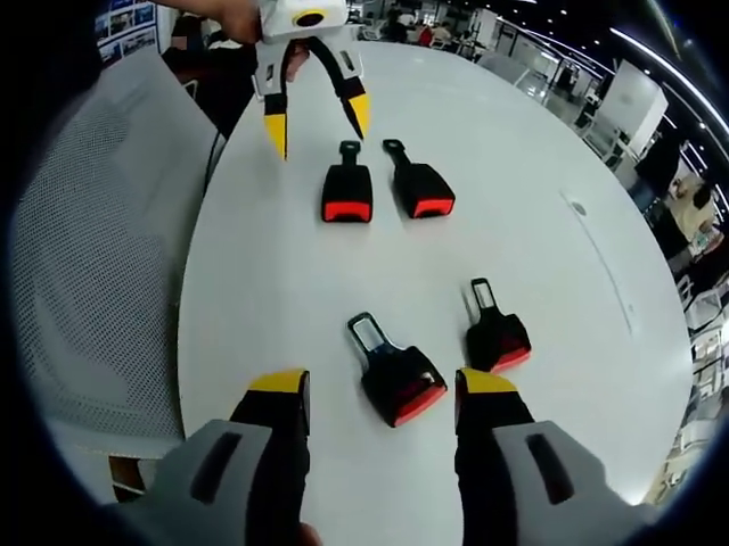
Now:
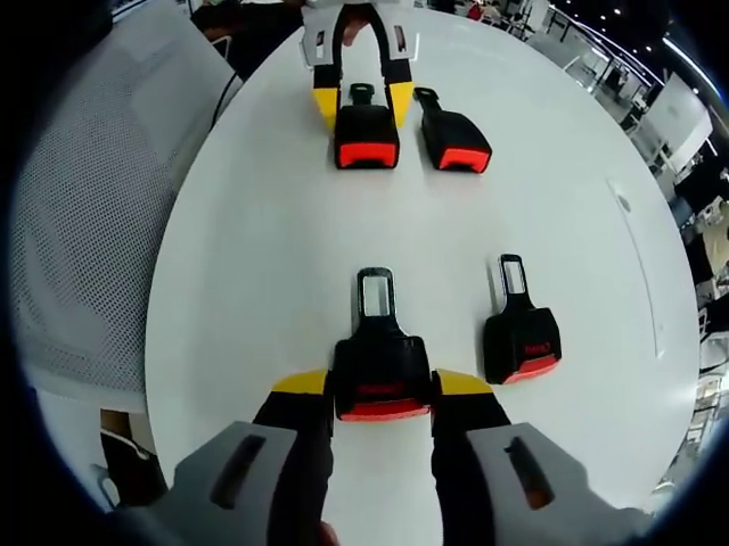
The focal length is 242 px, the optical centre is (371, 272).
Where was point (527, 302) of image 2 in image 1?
[497, 312]
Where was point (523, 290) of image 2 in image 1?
[492, 304]
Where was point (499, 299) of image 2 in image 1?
[474, 313]
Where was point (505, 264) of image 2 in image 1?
[475, 286]
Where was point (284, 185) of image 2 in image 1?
[290, 244]
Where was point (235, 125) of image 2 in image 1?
[230, 186]
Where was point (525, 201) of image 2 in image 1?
[486, 230]
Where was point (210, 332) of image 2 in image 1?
[247, 372]
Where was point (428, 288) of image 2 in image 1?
[418, 314]
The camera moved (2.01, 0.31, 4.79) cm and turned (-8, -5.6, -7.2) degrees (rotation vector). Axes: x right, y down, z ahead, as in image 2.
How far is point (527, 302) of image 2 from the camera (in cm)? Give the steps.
In image 1: (497, 312)
Lens distortion: too large to triangulate
Estimated depth ≈ 14.4 cm
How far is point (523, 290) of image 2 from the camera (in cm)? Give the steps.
In image 1: (492, 304)
Lens distortion: too large to triangulate
Estimated depth ≈ 15.5 cm
